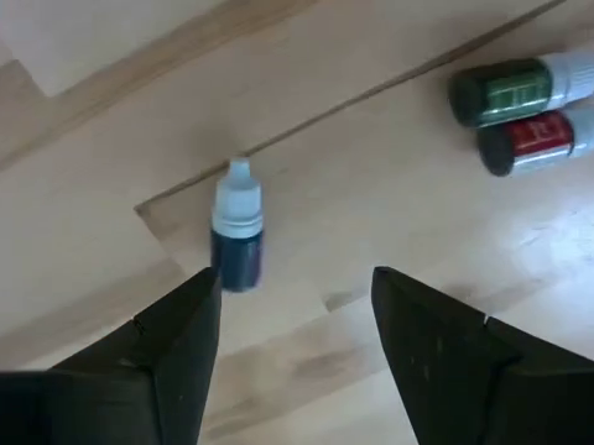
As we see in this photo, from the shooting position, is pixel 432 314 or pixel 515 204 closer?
pixel 432 314

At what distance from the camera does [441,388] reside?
0.266ft

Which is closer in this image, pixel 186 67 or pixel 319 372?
pixel 186 67

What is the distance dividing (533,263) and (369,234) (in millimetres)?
87

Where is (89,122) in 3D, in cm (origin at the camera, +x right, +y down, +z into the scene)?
(-6.5, -3.1, 12.2)

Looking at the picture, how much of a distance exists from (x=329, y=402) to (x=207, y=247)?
12.4 cm

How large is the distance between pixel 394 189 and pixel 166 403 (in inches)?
4.69

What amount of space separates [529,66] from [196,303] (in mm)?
128

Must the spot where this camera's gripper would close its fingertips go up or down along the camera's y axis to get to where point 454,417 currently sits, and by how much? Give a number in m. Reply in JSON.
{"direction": "down", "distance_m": 0.018}

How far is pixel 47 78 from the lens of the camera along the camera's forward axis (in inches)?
4.45

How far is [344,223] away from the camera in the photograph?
16.2cm

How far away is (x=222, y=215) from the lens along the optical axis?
0.136m

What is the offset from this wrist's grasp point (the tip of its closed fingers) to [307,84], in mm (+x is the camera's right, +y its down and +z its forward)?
(1, -63, 20)

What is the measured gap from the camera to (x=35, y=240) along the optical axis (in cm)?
13.9

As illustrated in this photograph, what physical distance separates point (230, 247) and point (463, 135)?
0.094 meters

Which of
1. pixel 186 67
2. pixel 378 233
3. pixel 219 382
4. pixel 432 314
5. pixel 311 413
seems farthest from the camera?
pixel 311 413

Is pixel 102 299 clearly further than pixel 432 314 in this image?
Yes

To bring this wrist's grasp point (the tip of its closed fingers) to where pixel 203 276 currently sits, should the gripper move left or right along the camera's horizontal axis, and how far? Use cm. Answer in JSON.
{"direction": "left", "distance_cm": 2.5}

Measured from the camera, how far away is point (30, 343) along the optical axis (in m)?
0.162

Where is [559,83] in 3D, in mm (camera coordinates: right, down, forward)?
(85, -45, 136)

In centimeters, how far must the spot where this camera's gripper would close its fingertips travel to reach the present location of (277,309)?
7.3

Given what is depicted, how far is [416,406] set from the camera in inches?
3.66

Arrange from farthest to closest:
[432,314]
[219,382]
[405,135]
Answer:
[219,382] > [405,135] > [432,314]

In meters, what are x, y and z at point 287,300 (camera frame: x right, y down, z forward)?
(-0.004, 0.034, 0.178)

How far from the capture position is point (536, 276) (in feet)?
0.657

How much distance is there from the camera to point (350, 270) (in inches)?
6.91

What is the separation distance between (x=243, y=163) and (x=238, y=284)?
44 millimetres
